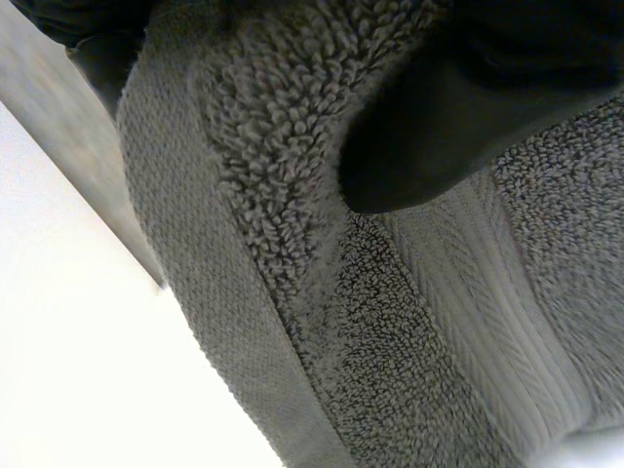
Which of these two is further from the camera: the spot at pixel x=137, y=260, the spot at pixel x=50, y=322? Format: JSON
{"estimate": "spot at pixel x=137, y=260"}

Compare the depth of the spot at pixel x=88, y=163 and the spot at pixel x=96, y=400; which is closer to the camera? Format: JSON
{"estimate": "spot at pixel x=96, y=400"}

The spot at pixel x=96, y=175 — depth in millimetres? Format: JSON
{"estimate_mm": 654}

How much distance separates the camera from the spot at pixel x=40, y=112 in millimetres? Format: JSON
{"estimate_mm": 608}

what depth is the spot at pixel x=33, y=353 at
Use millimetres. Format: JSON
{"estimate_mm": 393}

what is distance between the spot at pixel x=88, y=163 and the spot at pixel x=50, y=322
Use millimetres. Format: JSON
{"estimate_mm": 317}

